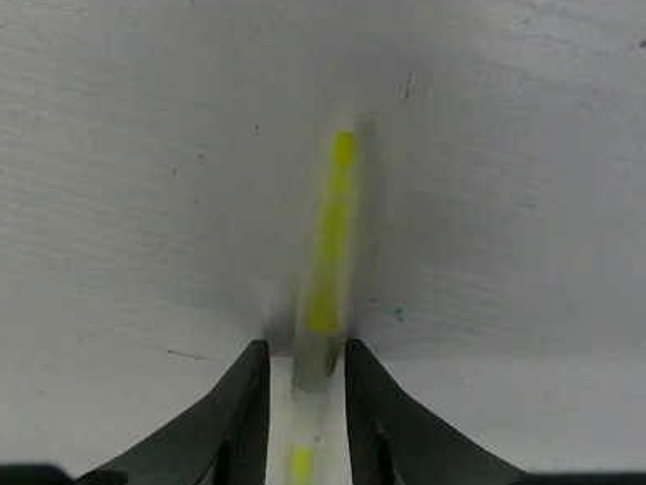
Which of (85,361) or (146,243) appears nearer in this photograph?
(146,243)

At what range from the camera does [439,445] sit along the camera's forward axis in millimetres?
83

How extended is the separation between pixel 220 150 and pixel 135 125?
1.5cm

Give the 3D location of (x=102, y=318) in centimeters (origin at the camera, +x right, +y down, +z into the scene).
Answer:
(-5.1, 1.7, 14.8)

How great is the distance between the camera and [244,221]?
0.410 feet

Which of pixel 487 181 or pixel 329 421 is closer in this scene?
pixel 487 181

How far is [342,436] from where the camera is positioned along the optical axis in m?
0.178

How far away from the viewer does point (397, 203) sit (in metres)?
0.120

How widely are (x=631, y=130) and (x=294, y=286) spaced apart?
70 millimetres

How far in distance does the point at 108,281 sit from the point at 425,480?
0.092 m

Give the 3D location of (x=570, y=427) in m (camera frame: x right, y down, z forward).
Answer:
(0.065, 0.049, 0.171)

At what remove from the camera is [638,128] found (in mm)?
106

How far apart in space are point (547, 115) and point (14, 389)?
0.149 meters

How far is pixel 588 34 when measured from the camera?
0.313 ft

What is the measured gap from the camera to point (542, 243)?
125mm

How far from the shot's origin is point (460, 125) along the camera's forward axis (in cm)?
10.7
